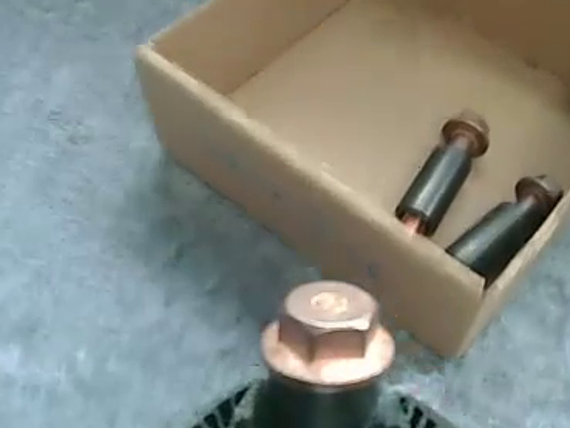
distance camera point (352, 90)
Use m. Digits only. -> 0.326
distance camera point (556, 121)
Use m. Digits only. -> 0.310
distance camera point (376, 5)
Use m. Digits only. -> 0.357
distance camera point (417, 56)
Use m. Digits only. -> 0.337
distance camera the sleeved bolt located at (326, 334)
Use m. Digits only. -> 0.106
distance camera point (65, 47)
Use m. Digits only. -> 0.354
